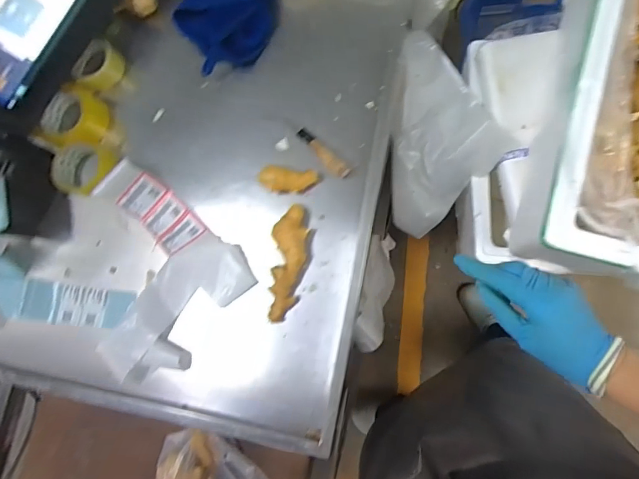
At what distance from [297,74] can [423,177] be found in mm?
301

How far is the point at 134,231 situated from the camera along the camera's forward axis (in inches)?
29.38

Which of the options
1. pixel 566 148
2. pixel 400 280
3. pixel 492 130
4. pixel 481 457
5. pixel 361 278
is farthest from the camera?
pixel 400 280

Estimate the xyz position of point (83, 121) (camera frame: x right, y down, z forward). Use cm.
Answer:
(-41.2, -21.2, 76.1)

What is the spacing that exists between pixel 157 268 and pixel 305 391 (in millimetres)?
317

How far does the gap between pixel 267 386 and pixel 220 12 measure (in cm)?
60.8

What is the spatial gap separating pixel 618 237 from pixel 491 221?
292 millimetres

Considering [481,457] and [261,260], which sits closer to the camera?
[481,457]

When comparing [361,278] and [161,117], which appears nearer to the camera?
[361,278]

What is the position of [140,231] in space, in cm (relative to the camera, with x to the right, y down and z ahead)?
(-30.1, -1.7, 74.1)

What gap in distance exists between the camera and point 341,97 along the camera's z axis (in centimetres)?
68.4

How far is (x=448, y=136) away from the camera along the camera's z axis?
0.752 meters

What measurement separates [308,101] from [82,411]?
0.828 metres

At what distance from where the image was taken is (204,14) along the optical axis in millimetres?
679

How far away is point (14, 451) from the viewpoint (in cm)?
109.9

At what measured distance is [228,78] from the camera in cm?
71.9

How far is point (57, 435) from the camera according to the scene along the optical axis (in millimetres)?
1015

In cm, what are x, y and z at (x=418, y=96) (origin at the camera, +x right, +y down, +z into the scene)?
(19.0, -27.5, 75.0)

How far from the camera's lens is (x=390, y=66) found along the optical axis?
0.661m

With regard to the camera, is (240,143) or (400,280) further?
(400,280)

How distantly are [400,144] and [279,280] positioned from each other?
0.346 meters

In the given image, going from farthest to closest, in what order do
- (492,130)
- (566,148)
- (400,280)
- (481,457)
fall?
(400,280)
(492,130)
(566,148)
(481,457)

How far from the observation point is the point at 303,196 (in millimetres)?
679
